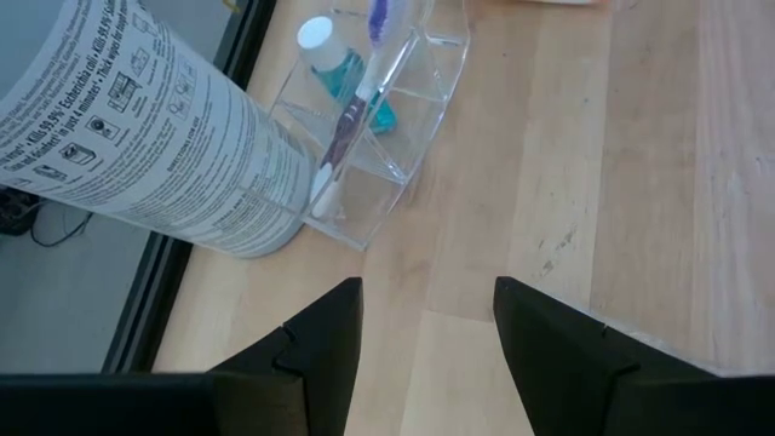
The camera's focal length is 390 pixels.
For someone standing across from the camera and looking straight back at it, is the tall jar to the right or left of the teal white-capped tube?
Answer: Right.
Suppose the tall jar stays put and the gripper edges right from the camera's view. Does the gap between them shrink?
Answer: No.
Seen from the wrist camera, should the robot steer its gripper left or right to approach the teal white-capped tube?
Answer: Left.
